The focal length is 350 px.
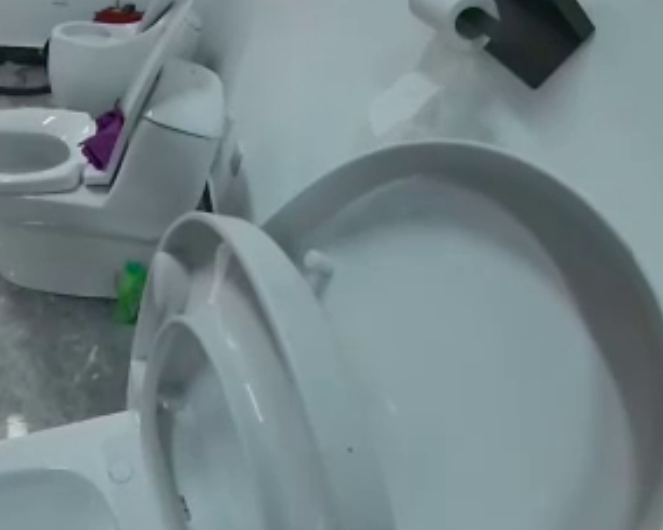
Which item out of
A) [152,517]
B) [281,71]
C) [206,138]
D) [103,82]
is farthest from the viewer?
[103,82]

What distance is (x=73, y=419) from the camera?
2.420ft

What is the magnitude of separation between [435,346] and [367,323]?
0.057 meters

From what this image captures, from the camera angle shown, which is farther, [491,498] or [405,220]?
[405,220]

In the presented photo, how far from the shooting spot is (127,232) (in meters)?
0.857

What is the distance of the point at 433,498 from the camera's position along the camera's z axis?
0.183 meters

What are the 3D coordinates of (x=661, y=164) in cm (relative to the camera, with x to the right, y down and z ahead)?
(28.5, -11.1, 24.7)

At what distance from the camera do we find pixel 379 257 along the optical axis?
250 mm

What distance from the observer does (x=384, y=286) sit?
0.243 m

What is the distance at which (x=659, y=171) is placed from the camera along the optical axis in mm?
248

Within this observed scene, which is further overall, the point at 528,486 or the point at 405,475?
the point at 405,475

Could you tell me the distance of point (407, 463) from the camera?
0.202m

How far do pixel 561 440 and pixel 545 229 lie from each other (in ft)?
0.363

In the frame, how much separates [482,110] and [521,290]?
0.334 metres

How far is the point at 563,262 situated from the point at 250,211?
3.176 feet

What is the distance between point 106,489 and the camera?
370 mm

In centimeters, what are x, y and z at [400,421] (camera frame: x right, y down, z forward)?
(4.5, 10.2, 21.3)

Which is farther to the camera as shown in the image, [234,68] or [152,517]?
[234,68]

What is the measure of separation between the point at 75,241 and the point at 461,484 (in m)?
1.048

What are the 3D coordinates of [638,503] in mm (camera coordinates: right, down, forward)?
(138, 97, 97)

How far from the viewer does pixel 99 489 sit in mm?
369

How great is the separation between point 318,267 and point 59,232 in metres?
0.899

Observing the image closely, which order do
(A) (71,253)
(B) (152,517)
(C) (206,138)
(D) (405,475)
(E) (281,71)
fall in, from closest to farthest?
(D) (405,475) < (B) (152,517) < (C) (206,138) < (A) (71,253) < (E) (281,71)
